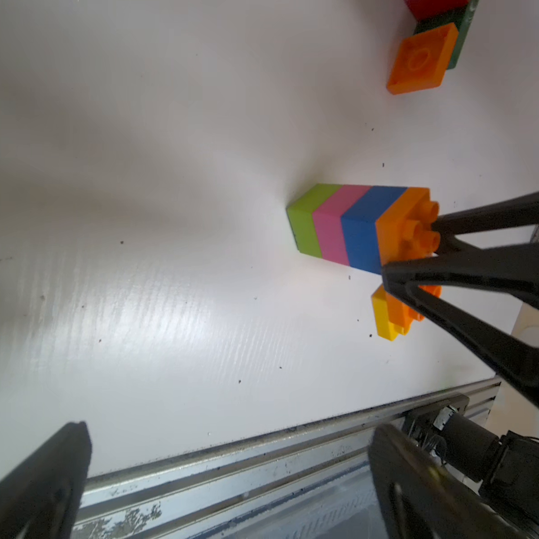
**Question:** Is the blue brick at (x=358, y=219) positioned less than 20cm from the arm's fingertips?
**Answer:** Yes

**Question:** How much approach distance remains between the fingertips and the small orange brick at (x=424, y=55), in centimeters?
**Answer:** 16cm along the approach axis.

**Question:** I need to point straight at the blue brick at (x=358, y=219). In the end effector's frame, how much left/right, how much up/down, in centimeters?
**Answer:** Move 7cm right and 4cm up.

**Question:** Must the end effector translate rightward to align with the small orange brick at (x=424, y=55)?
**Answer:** Yes

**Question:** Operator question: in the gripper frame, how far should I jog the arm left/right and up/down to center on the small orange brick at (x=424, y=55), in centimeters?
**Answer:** It's 12cm right and 12cm up.

